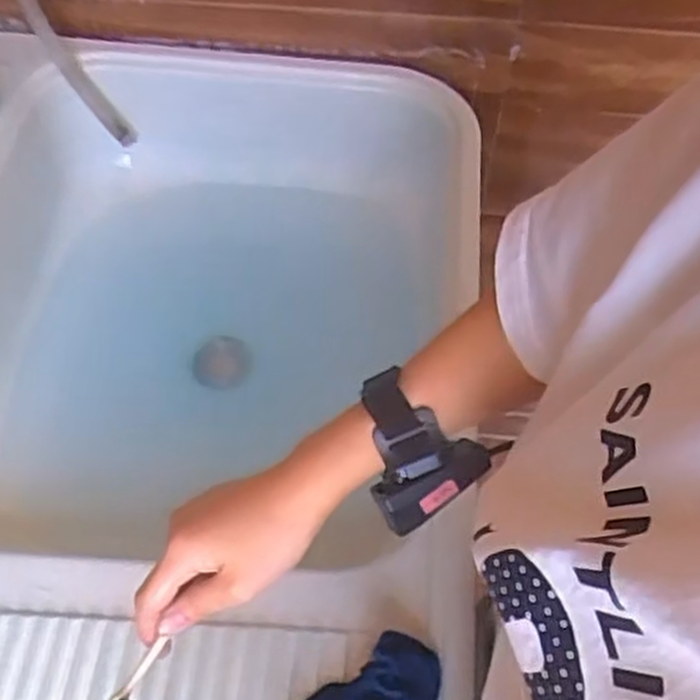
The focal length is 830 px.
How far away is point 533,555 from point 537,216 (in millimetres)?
191

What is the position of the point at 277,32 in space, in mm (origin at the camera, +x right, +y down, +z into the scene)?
(-84, -373, 964)

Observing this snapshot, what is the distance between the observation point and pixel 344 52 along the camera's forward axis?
38.81 inches

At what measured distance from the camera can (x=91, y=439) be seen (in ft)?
3.13

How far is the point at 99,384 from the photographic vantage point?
966 mm

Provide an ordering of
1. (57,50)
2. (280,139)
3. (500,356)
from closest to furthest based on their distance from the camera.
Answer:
1. (500,356)
2. (57,50)
3. (280,139)

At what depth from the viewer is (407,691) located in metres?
0.56

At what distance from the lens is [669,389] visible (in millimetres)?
274

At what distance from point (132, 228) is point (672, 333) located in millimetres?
798

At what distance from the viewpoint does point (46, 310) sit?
0.92 m

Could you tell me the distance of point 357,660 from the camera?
61.8cm

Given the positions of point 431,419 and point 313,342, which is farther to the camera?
point 313,342

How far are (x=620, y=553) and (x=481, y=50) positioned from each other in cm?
82.8

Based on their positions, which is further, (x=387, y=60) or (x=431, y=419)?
(x=387, y=60)

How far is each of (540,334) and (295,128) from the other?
26.78 inches

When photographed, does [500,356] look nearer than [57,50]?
Yes

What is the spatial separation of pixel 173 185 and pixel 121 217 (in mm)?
98

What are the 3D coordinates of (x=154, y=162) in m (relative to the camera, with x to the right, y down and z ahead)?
(-0.244, -0.236, 1.037)

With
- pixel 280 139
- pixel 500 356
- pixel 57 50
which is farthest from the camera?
pixel 280 139

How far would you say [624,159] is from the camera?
358 mm

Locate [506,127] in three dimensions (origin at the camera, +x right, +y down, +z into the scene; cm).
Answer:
(20.4, -28.9, 105.9)

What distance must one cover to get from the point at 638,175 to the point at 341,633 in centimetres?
42.4

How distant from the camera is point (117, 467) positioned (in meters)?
0.97
